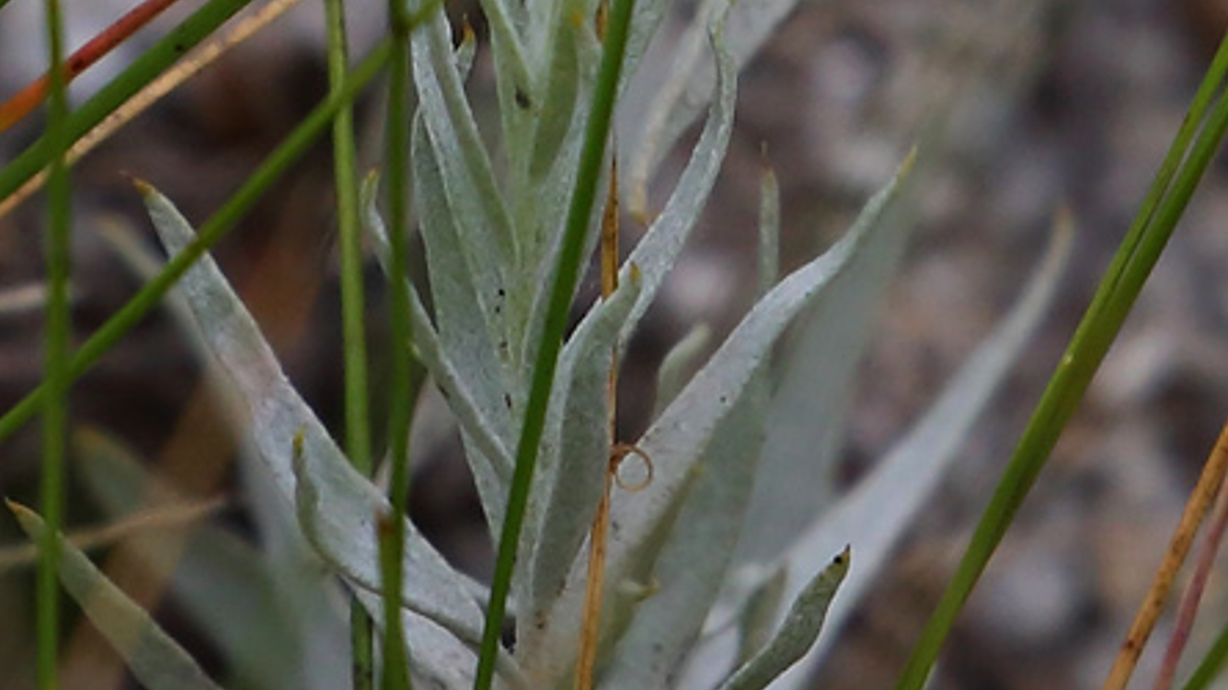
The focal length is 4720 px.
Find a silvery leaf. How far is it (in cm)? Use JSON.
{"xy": [324, 473], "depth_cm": 16.9}
